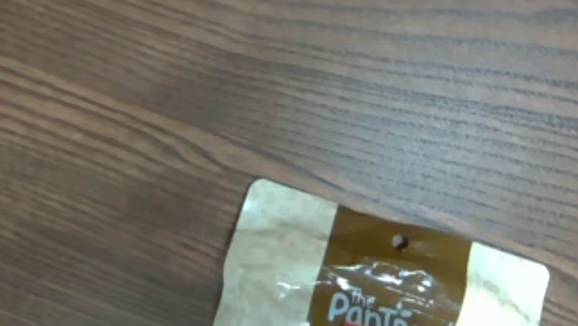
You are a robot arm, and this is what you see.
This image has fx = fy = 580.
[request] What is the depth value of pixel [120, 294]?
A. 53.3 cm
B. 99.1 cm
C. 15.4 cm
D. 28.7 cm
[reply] D. 28.7 cm
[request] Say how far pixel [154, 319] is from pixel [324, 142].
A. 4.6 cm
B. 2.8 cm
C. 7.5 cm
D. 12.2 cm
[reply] D. 12.2 cm
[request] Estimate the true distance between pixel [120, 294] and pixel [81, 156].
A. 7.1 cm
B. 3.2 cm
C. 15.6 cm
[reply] A. 7.1 cm
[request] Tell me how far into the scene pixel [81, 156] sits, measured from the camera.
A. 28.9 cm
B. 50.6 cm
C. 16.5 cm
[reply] A. 28.9 cm
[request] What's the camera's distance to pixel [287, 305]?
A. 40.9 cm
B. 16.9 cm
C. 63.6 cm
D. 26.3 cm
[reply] D. 26.3 cm
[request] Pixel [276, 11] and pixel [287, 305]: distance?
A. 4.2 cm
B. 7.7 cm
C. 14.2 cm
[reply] C. 14.2 cm
